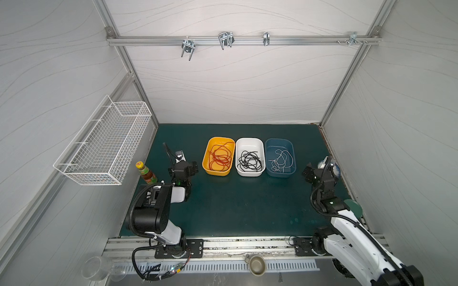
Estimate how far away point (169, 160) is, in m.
0.70
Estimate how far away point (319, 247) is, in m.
0.67
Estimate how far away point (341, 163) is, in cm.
108.7
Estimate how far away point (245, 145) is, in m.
1.09
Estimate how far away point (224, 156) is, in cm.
106.0
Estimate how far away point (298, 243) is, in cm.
75.8
